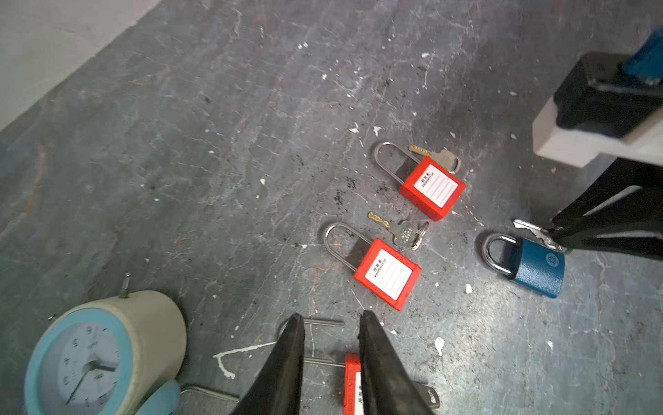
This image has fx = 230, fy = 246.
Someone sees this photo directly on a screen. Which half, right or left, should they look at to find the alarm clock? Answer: left
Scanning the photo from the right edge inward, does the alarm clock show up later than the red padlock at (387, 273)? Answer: yes
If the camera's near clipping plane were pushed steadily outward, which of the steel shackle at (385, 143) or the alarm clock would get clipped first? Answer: the alarm clock
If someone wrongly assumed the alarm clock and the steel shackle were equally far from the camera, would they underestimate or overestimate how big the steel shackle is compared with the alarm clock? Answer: underestimate
